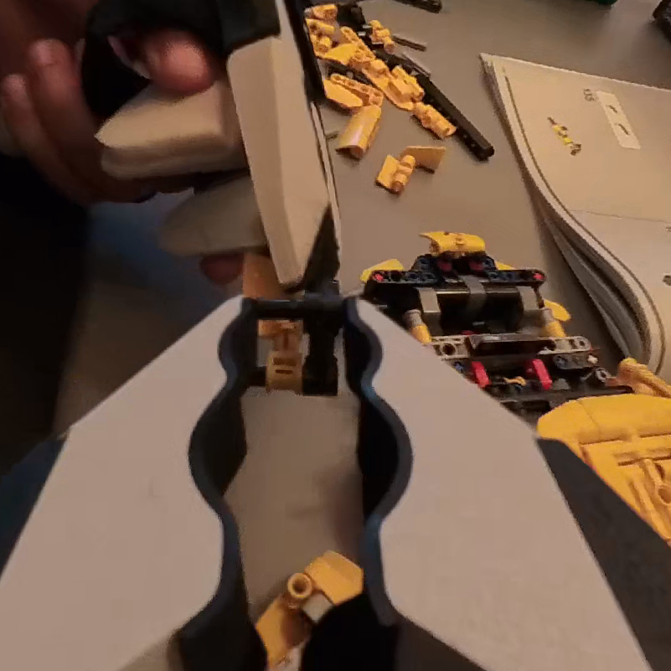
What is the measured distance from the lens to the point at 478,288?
0.288m

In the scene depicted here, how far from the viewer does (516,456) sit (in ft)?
0.302

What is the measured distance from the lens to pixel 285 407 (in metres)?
0.259

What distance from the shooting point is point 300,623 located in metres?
0.204

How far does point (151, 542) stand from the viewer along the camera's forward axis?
7.7 centimetres

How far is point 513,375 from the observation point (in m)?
0.278

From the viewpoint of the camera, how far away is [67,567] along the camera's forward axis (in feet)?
0.240

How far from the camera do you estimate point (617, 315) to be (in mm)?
318

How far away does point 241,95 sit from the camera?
6.72 inches
